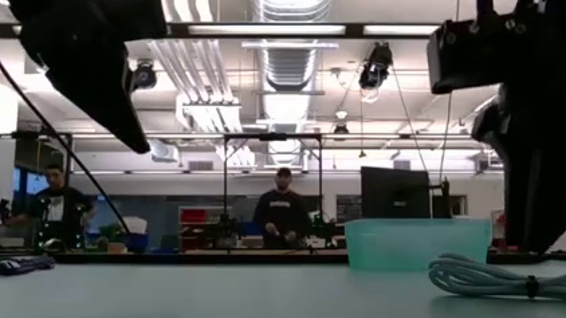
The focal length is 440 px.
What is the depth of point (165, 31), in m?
0.40
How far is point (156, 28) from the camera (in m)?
0.40
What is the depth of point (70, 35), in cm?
28.9
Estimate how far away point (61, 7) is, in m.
0.29
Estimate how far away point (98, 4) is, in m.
0.29
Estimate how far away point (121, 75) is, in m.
0.36
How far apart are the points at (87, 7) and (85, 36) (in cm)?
1.9
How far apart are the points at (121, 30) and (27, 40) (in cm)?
11.1
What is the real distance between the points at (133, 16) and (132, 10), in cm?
0.6
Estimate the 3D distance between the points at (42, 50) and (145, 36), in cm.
13.9
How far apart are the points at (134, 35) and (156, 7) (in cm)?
4.4
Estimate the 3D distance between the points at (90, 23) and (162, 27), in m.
0.12
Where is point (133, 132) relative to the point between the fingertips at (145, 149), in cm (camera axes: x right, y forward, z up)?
-0.6, -1.5, 1.3
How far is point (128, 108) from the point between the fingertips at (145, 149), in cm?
4.0
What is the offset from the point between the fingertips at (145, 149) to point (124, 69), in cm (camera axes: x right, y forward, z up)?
-0.8, -3.2, 6.2
